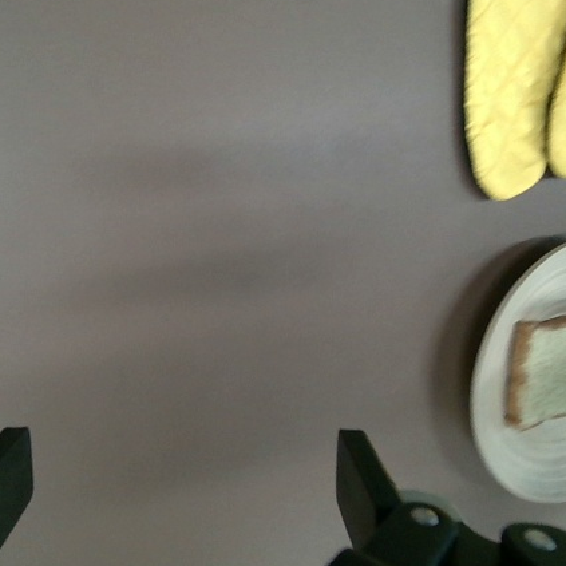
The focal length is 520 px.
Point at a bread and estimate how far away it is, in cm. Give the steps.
Location: (562, 357)
Edge pixels: (561, 316), (561, 415)
Apparent size = 415 − 316 = 99 px
Physical size ≈ 11.2 cm
Distance = focal length × physical size ÷ apparent size = 520 × 11.2 ÷ 99 = 58.8 cm
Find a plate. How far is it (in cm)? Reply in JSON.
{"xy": [562, 459], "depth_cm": 61.3}
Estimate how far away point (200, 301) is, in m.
0.45
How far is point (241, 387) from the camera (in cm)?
47.1
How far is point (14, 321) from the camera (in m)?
0.40
